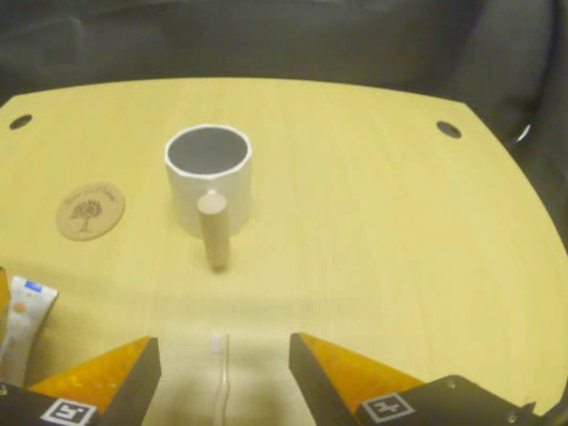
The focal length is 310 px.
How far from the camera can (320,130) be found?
17.91 inches

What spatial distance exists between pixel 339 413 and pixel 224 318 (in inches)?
7.13

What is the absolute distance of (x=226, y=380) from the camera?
20.9 cm

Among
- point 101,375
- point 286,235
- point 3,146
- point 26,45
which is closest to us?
point 101,375

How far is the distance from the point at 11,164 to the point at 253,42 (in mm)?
560

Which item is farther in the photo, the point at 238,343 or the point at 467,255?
the point at 467,255

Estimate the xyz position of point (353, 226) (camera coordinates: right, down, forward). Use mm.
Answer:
(78, 17, 333)

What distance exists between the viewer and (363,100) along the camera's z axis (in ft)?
1.79

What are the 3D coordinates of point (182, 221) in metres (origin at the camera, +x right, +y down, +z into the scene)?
(-0.101, 0.010, 0.293)

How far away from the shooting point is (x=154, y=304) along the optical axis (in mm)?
245

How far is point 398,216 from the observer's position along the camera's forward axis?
35.0cm

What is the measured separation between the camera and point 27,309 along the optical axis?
186mm

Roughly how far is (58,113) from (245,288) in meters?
0.52

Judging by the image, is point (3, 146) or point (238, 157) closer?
point (238, 157)

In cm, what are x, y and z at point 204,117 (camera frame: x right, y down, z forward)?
(-12.3, -17.5, 45.1)

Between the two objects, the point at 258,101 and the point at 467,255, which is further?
the point at 258,101

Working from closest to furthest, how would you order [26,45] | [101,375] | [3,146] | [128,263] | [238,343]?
[101,375]
[238,343]
[128,263]
[3,146]
[26,45]

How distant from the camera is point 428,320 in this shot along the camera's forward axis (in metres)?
0.26

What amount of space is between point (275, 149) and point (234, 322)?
26.8 cm

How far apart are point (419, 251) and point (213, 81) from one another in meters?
0.51

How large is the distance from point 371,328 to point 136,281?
0.743 feet

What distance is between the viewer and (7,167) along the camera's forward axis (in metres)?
0.32

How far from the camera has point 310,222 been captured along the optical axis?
330 millimetres
